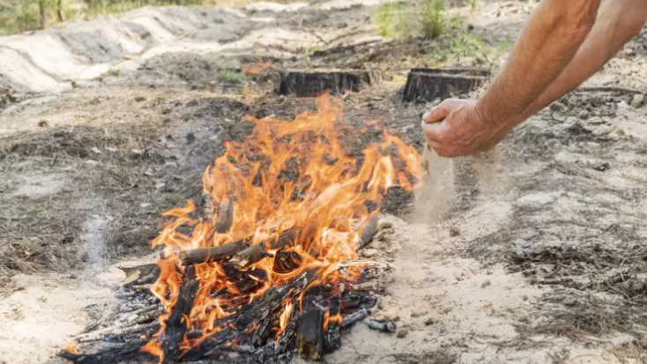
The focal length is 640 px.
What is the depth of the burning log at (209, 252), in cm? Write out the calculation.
Opposite edges: (178, 258), (249, 245)
True span ≈ 37.8 cm
Span in the image = √((249 − 178)² + (258 − 245)²) = 72 px
Distance from the camera = focal length × true span / span in the image = 640 × 37.8 / 72 = 336.0 cm
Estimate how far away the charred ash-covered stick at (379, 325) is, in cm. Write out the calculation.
Opposite edges: (362, 321), (396, 326)
True span ≈ 15.9 cm
Span in the image = √((396 − 362)² + (326 − 321)²) = 34 px
Distance from the camera = focal length × true span / span in the image = 640 × 15.9 / 34 = 299.3 cm
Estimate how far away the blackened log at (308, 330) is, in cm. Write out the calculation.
Opposite edges: (314, 299), (312, 360)
True span ≈ 27.4 cm
Span in the image = √((314 − 312)² + (360 − 299)²) = 61 px
Distance from the camera = focal length × true span / span in the image = 640 × 27.4 / 61 = 287.5 cm
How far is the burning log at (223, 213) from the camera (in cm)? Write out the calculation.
Opposite edges: (228, 198), (221, 233)
True span ≈ 21.4 cm
Span in the image = √((228 − 221)² + (233 − 198)²) = 36 px
Distance from the camera = focal length × true span / span in the image = 640 × 21.4 / 36 = 380.4 cm
